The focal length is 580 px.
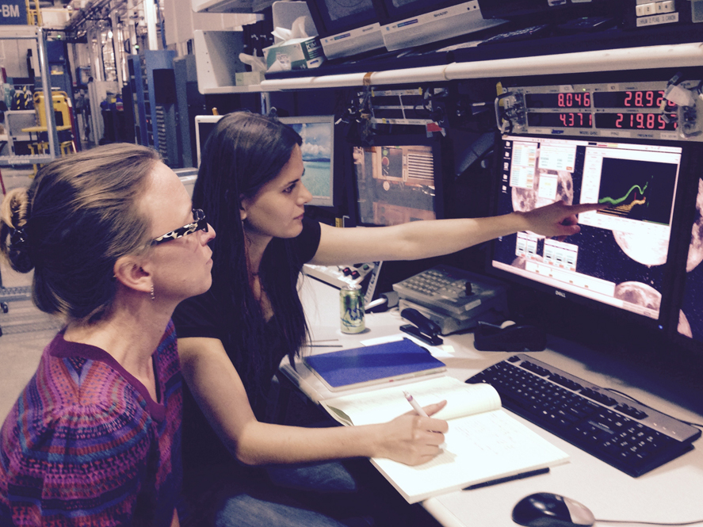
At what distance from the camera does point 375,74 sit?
1.67 m

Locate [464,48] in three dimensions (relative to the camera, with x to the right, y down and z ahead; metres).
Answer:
(0.27, -0.51, 1.38)

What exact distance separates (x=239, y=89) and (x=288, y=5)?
425 millimetres

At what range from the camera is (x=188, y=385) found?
1219 millimetres

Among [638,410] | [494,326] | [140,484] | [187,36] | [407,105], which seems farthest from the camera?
[187,36]

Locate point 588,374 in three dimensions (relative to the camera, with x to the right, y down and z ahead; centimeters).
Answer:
(55, 26, 135)

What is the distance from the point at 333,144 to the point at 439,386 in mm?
1277

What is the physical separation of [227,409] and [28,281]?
4.43 m

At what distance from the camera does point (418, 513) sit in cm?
180

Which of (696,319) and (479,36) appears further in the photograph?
(479,36)

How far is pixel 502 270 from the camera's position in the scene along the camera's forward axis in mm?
1598

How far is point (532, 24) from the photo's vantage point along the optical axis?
4.84 feet

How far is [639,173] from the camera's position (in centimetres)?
120

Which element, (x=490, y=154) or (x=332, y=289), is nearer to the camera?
(x=490, y=154)

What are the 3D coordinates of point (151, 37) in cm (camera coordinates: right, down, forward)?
(-260, -294, 760)

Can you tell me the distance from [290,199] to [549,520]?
90cm

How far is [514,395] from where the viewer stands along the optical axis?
47.8 inches

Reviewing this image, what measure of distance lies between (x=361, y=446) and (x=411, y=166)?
3.63 feet

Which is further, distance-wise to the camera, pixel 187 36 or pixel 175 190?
pixel 187 36

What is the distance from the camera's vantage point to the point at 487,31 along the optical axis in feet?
5.07

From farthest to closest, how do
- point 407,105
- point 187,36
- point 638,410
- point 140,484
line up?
point 187,36 > point 407,105 > point 638,410 > point 140,484

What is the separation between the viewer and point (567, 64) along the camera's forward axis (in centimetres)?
110

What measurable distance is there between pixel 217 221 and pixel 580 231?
2.76 ft
